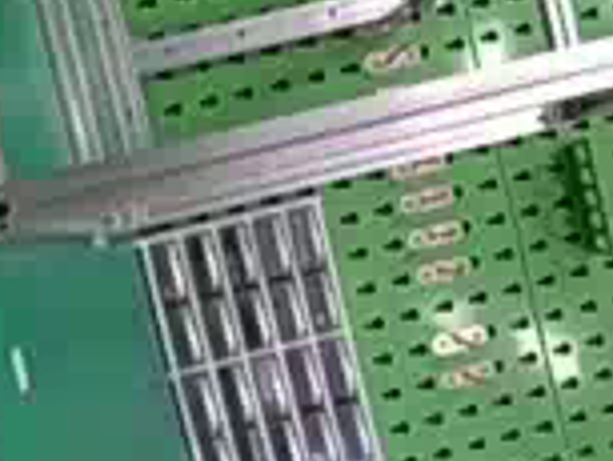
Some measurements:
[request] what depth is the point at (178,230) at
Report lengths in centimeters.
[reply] I'd say 102.0cm.
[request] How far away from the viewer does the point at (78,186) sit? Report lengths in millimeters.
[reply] That's 351mm.
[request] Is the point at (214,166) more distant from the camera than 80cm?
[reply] No.
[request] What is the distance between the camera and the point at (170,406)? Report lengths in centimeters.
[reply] 98.6cm from the camera.
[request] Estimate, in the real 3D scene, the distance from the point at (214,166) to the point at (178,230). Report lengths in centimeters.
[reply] They're about 67.7cm apart.
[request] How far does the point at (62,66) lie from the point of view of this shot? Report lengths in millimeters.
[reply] 722mm.
